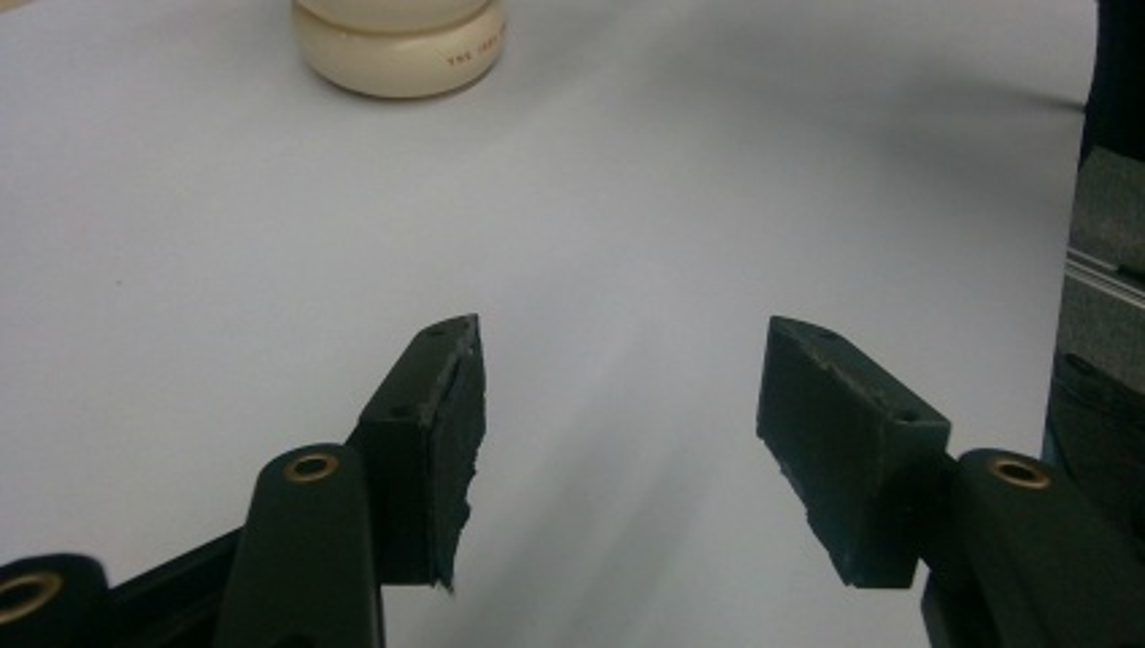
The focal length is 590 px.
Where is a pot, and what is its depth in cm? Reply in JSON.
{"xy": [398, 47], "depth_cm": 25.6}
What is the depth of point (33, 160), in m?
0.242
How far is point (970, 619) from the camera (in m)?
0.062
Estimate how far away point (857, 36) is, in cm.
35.6
